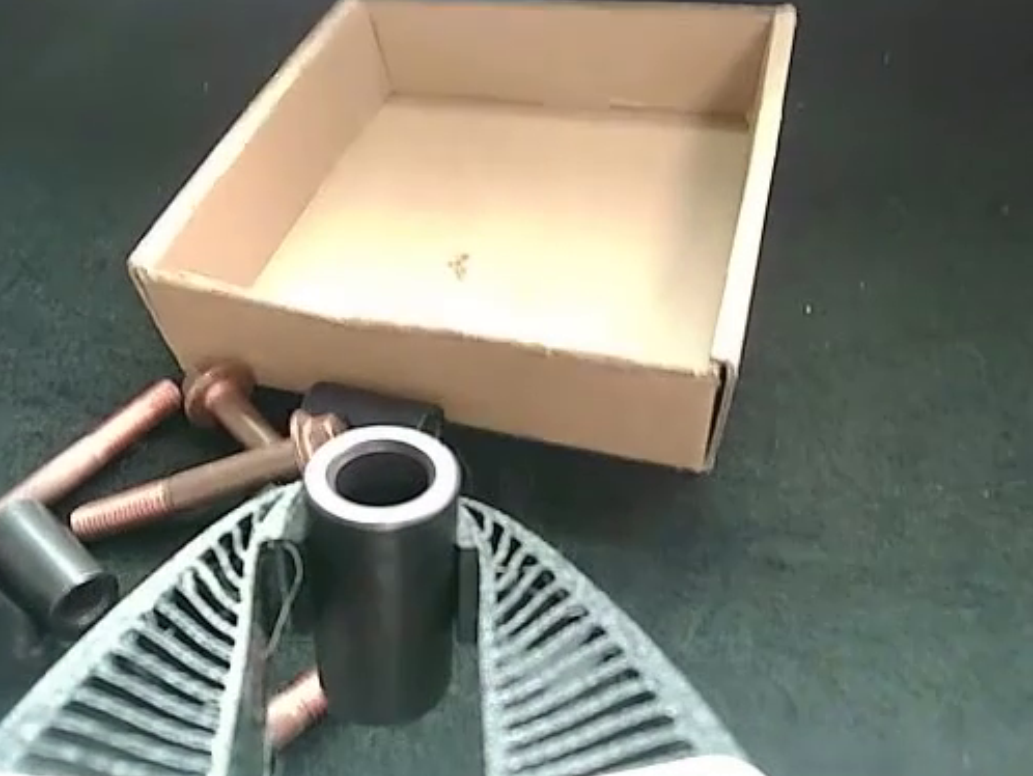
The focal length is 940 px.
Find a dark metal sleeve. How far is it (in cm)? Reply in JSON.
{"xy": [380, 582], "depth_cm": 11.4}
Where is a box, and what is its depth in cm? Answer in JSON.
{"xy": [515, 191], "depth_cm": 32.2}
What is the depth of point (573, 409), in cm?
23.2
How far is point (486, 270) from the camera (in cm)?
29.5
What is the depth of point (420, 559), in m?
0.113
